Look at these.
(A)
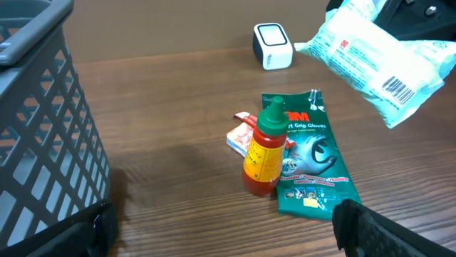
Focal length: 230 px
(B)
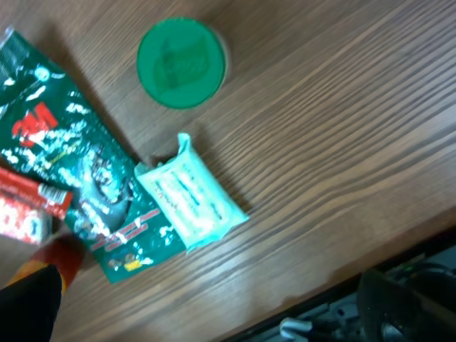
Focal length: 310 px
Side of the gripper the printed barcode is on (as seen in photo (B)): left
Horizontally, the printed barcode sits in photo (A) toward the right.
